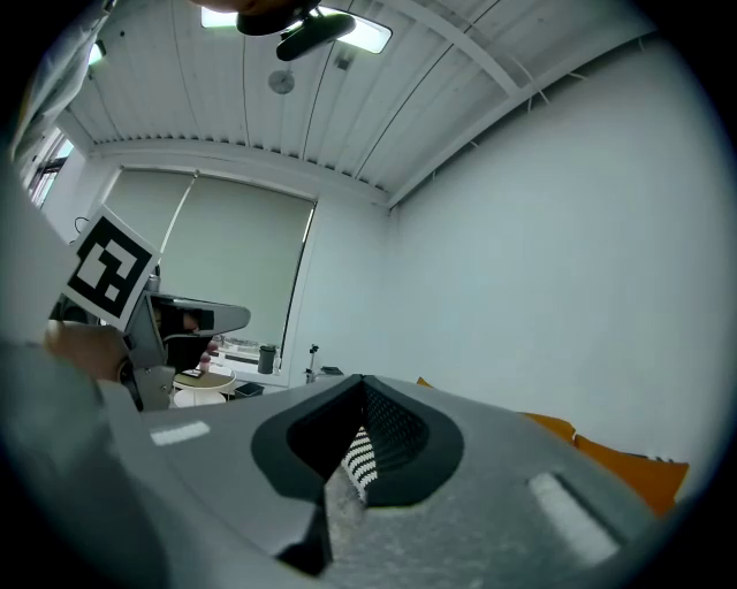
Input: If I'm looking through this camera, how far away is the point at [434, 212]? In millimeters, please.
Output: Roughly 1574 millimeters.
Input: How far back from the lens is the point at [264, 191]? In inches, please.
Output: Roughly 73 inches.
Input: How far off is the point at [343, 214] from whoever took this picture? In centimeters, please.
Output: Roughly 206 centimeters.
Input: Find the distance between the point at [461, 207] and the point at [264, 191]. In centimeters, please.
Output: Roughly 226 centimeters.
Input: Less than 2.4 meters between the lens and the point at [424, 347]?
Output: Yes.
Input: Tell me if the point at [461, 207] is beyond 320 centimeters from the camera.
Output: No.
